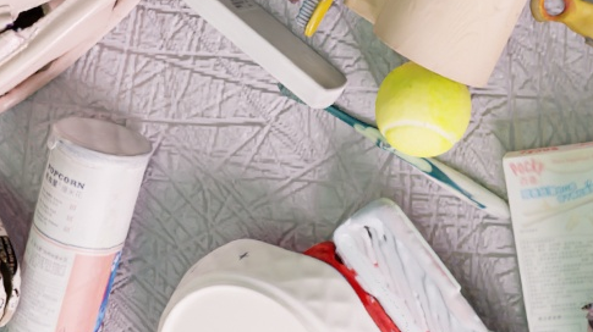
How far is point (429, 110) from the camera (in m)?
0.722
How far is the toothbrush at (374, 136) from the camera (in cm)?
78.9
